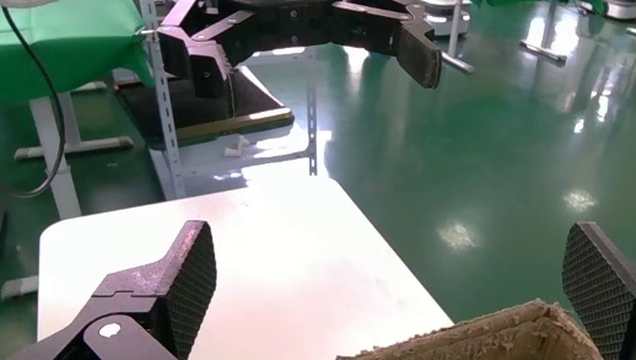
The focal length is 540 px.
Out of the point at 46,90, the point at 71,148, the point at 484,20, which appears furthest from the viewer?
the point at 484,20

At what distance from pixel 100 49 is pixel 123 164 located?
45.67 inches

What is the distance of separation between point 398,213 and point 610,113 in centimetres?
180.1

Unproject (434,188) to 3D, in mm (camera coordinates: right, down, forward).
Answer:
(538, 41, 2451)

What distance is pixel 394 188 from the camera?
2.437m

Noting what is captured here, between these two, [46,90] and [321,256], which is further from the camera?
[46,90]

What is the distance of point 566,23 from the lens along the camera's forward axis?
16.198ft

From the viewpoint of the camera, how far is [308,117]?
6.073ft

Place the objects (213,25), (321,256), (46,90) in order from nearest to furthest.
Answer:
1. (213,25)
2. (321,256)
3. (46,90)

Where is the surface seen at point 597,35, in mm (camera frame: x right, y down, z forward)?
(2473, -1283, 4623)

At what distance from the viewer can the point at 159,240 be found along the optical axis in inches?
38.14

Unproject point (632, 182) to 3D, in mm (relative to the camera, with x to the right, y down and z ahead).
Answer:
(1540, 11, 2513)

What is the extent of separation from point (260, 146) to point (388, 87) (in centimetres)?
179.4

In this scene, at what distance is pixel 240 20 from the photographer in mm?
303

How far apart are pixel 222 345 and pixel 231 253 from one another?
0.211 metres

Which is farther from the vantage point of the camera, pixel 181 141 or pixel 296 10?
pixel 181 141

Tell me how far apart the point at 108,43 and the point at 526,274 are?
5.142 ft

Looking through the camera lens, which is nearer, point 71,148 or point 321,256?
point 321,256

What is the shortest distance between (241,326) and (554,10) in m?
5.051

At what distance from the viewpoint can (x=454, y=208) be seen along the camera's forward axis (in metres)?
2.307

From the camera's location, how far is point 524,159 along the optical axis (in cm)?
269.0

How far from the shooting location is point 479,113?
3.165m

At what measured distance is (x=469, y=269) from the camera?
6.444 feet
